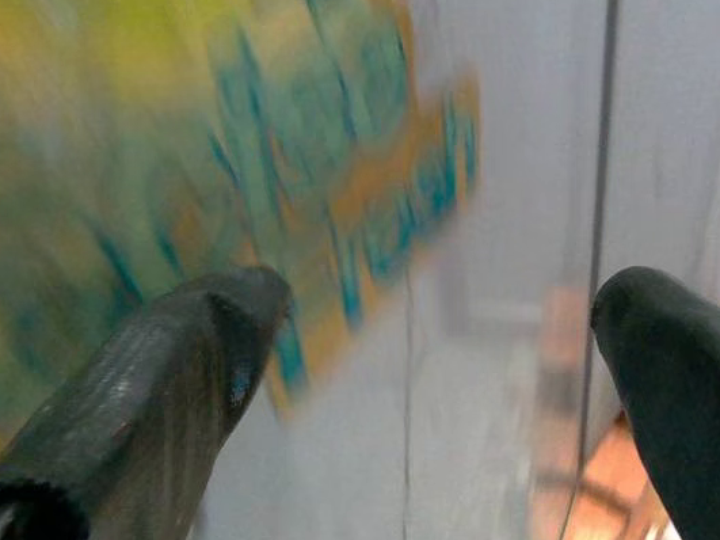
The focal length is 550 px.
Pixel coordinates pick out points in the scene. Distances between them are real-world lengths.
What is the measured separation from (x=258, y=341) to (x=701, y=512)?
0.07 metres

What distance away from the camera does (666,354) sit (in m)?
0.08

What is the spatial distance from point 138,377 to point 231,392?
0.02 meters

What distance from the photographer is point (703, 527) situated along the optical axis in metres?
0.07

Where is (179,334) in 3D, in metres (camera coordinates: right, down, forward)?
(-0.022, 0.008, 0.069)

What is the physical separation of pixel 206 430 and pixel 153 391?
17mm

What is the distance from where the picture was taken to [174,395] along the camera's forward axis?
65 millimetres

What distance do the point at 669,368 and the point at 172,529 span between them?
7.0cm

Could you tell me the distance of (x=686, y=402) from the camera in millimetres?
71

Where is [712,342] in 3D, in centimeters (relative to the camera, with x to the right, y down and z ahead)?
(4.5, 0.9, 6.8)

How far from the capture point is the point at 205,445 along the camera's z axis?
7.7 cm

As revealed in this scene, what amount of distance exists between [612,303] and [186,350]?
0.235 ft

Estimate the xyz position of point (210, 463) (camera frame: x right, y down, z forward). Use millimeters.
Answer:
(-21, 28, 80)

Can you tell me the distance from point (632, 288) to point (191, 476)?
76 millimetres

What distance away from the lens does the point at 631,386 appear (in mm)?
86

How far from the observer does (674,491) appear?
76mm

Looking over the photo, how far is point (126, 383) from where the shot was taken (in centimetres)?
6.2

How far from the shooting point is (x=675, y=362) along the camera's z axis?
0.07m
